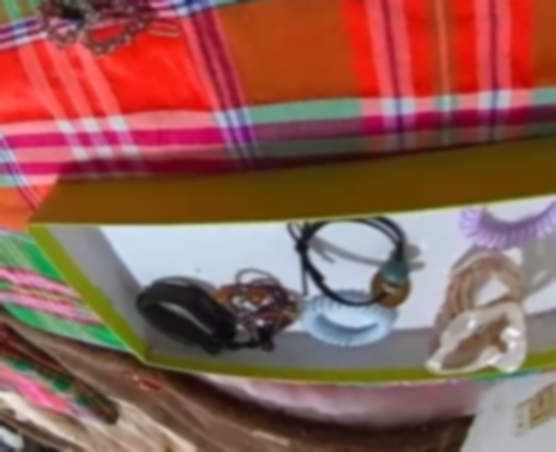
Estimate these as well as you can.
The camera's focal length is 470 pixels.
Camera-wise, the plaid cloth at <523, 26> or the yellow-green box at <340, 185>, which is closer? The plaid cloth.
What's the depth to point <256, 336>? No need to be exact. 11 inches.
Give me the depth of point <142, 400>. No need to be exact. 24 inches.
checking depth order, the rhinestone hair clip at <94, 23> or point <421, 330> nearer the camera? The rhinestone hair clip at <94, 23>.
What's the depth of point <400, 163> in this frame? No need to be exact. 7 inches.
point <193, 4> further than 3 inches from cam Yes.
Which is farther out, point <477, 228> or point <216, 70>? Point <477, 228>.
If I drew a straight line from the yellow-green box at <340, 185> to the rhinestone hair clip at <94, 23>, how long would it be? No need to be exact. 4 inches.
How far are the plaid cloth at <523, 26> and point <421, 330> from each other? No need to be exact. 8 inches.
